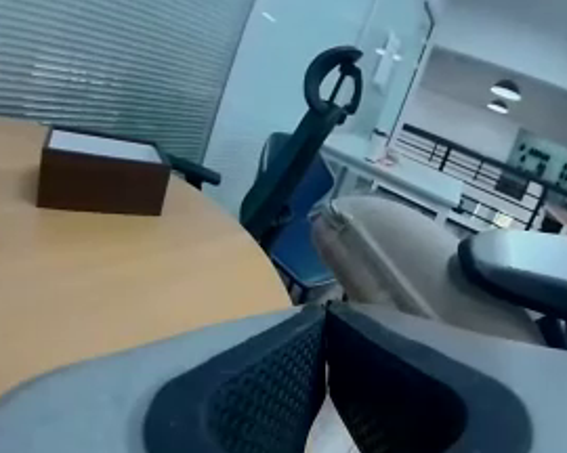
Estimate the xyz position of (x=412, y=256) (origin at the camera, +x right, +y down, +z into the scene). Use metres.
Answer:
(0.060, 0.016, 0.144)

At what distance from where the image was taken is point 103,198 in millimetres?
469

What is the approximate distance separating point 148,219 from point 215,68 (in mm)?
829

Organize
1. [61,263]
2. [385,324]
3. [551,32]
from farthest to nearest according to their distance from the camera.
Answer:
[551,32], [61,263], [385,324]

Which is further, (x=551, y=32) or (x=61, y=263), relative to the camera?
(x=551, y=32)

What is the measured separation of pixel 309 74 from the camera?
0.580 m

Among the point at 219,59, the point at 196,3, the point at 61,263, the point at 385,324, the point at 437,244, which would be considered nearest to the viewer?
the point at 385,324

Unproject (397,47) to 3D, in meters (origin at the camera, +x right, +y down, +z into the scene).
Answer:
(1.041, -1.604, 2.446)

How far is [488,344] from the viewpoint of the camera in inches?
3.11

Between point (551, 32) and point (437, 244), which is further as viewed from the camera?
point (551, 32)

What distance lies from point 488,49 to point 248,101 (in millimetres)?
3224

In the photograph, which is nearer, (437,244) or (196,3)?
(437,244)

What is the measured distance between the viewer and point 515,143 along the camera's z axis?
382.7 centimetres

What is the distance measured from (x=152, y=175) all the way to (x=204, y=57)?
2.499 feet

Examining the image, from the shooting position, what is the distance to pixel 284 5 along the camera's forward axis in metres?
1.164

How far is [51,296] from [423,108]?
498.5 centimetres

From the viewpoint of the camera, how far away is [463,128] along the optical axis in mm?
4125

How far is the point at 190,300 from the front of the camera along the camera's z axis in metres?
0.398

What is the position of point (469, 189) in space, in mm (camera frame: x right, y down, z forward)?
(2441, -400, 3778)

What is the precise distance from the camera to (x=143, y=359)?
8.2 cm

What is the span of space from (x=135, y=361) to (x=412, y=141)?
4.335 m

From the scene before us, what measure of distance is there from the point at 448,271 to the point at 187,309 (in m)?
0.322

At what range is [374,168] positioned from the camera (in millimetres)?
1592
